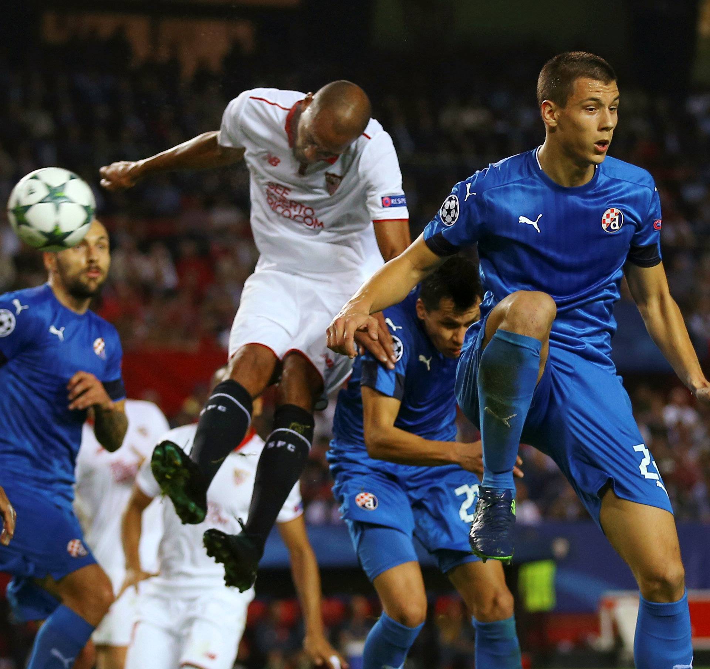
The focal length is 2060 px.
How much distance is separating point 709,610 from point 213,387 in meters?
10.5

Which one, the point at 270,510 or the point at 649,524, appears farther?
the point at 270,510

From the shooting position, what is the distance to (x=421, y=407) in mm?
10250

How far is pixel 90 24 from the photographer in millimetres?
33375

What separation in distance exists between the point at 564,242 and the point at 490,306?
49 centimetres

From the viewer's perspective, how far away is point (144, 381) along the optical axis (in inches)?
874

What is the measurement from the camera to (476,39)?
38.1 metres

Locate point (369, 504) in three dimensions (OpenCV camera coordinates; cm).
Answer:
(7, 81, 983)

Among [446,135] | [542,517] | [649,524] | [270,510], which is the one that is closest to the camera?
[649,524]

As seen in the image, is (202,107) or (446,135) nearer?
(202,107)

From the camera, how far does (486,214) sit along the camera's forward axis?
772 centimetres

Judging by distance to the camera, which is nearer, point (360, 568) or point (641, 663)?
point (641, 663)

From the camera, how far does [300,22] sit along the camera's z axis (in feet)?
52.2

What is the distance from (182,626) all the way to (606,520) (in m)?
4.73

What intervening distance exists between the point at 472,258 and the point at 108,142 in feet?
50.7

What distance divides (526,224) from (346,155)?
6.75 ft

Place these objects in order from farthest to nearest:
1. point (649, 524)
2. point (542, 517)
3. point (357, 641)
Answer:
1. point (542, 517)
2. point (357, 641)
3. point (649, 524)

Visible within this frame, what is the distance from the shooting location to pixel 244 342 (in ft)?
31.0

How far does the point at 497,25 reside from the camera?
38.6 metres

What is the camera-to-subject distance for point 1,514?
10117 millimetres

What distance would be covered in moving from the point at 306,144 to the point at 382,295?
1.61 metres

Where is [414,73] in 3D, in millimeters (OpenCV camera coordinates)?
(896, -3943, 31141)

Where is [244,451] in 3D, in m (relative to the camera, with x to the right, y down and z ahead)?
(-0.66, 0.70, 12.38)
